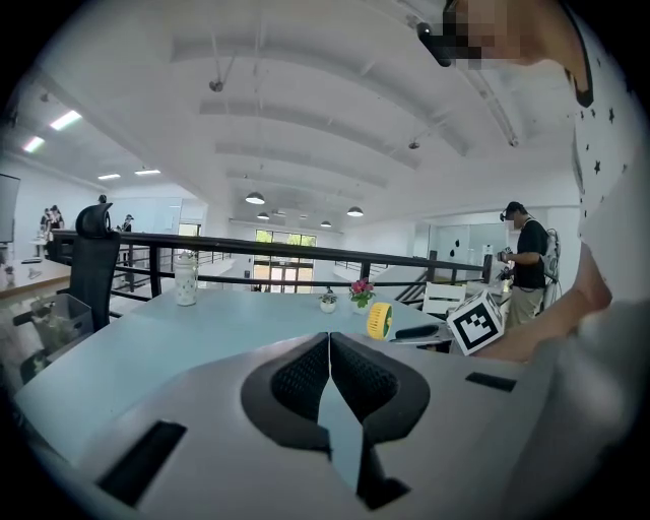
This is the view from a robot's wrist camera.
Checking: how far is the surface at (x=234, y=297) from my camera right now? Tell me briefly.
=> I'd say 2.1 ft.
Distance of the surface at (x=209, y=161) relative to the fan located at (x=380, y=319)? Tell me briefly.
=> Around 17.0 ft.
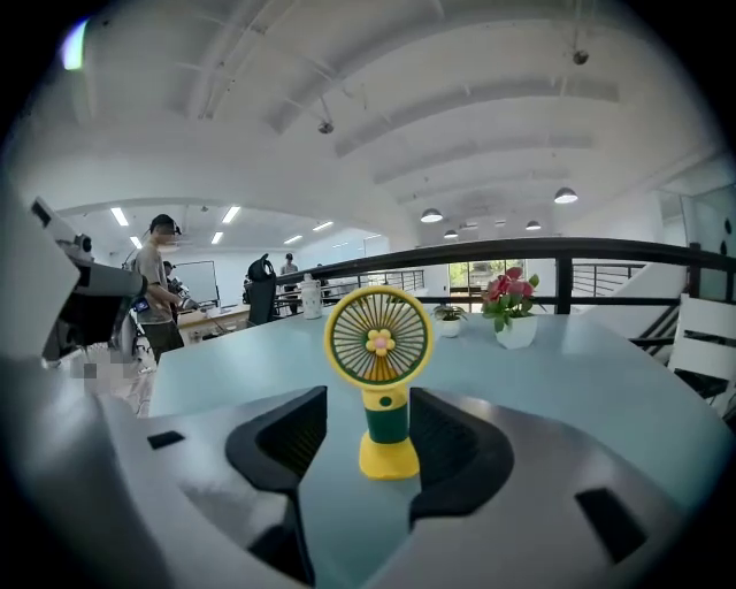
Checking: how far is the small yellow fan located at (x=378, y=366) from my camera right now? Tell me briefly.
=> I'd say 0.4 ft.
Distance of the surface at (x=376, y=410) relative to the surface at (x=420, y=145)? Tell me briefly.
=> Around 15.1 ft.
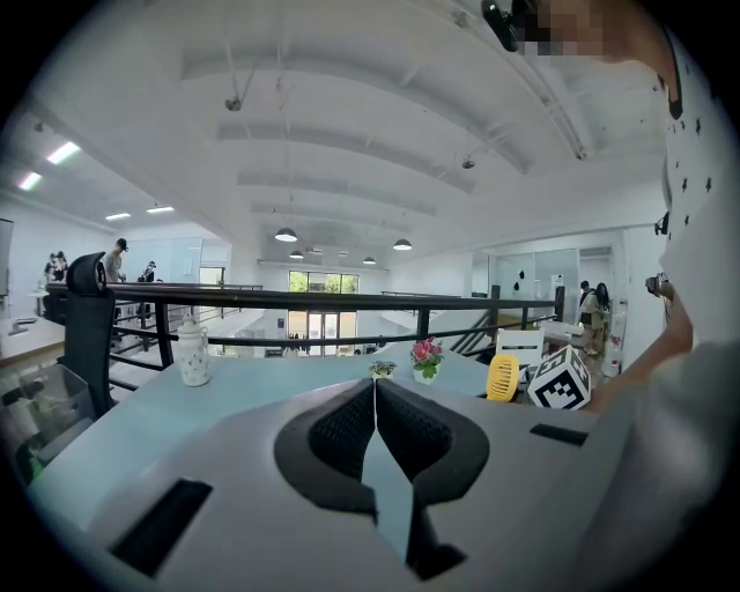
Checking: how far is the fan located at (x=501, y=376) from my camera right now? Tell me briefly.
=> I'd say 0.7 ft.
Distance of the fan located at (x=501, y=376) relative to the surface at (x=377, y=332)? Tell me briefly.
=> Around 23.2 ft.
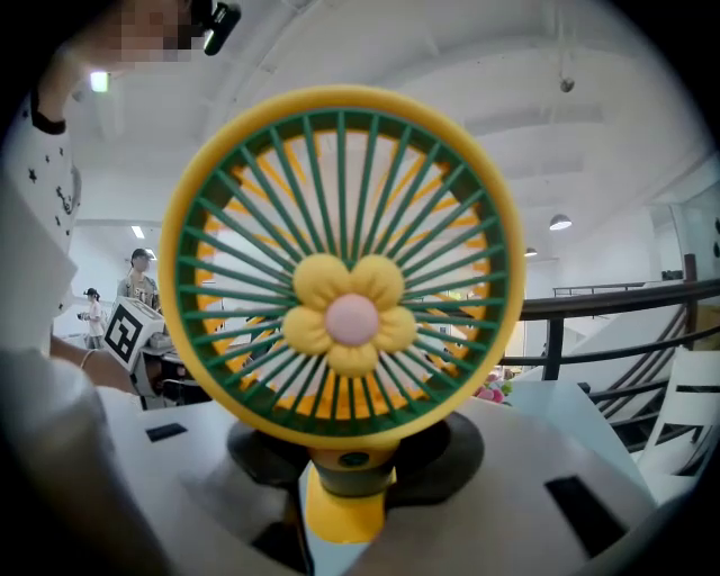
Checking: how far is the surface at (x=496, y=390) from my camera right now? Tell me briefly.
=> I'd say 0.8 ft.
